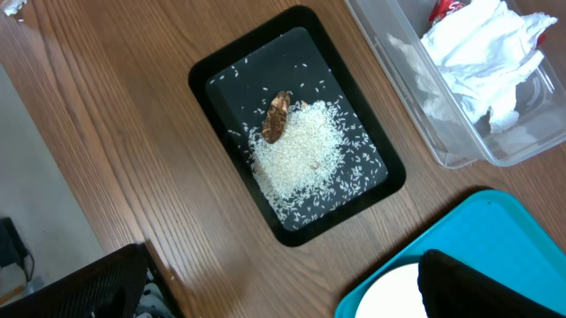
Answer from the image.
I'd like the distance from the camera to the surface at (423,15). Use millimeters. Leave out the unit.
397
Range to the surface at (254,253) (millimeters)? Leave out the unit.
406
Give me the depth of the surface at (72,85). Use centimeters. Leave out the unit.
41.2
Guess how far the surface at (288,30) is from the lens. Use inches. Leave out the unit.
15.8
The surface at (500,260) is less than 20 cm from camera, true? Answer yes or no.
No.
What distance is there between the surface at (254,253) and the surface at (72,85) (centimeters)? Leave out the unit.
35.9
